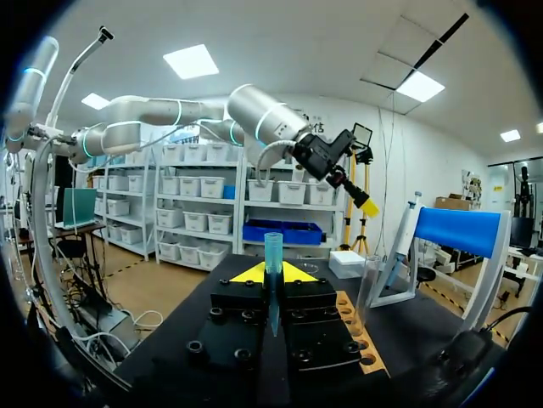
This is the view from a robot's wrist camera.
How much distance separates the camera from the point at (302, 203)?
1.86 metres.

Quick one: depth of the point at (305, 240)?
1.83 metres.

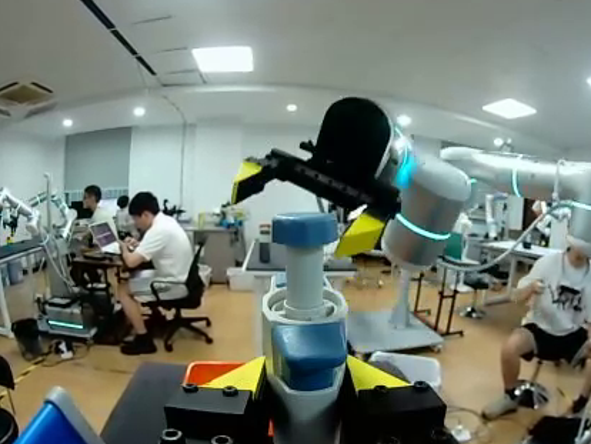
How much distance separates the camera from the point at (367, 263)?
5.07 metres.

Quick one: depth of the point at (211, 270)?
3.96 metres.

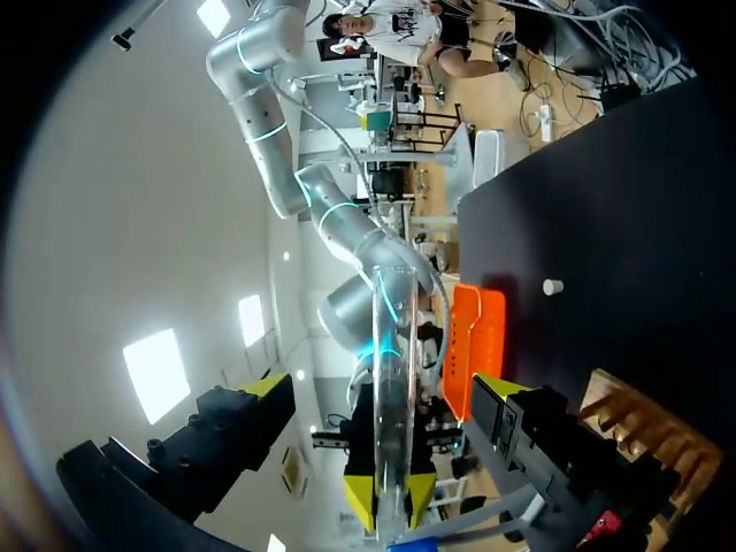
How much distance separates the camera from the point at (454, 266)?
2.23 metres.

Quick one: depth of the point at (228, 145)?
2.19 metres.

